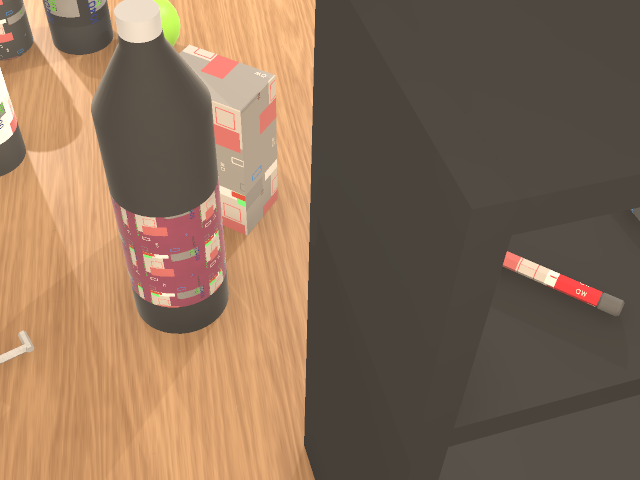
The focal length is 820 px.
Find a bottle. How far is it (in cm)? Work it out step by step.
Pixel: (162, 174)
Edge pixels: (105, 171), (216, 161)
Size in pixels = √((216 − 105)² + (171 − 161)²) = 111 px
Physical size ≈ 8.4 cm
Depth = focal length × physical size ÷ size in pixels = 820 × 8.4 ÷ 111 = 62.1 cm
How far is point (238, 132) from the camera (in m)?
0.734
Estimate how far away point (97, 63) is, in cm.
101.9
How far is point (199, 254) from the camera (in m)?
0.685
